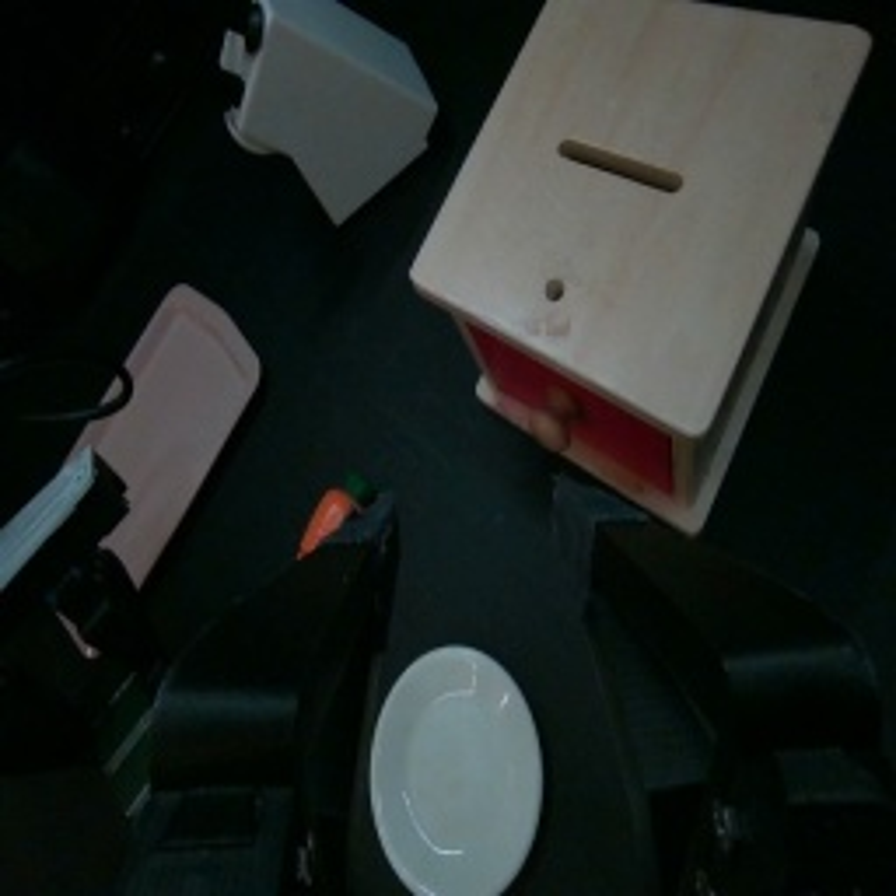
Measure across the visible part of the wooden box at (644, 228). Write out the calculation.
Actual size ≈ 19.5 cm
Edge pixels: (469, 156), (796, 290)
Apparent size = √((796 - 469)² + (290 - 156)²) = 353 px
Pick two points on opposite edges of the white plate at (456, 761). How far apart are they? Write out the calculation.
Actual size ≈ 9.6 cm
Edge pixels: (372, 771), (540, 771)
Apparent size = 540 - 372 = 168 px
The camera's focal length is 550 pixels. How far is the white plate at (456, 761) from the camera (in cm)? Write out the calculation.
Depth = focal length · actual size / apparent size = 550 · 9.6 / 168 = 31.4 cm
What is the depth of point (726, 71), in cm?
22.9
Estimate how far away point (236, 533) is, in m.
0.422
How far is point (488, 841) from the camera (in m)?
0.285
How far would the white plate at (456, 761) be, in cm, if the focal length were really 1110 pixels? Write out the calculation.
Depth = focal length · actual size / apparent size = 1110 · 9.6 / 168 = 63.4 cm
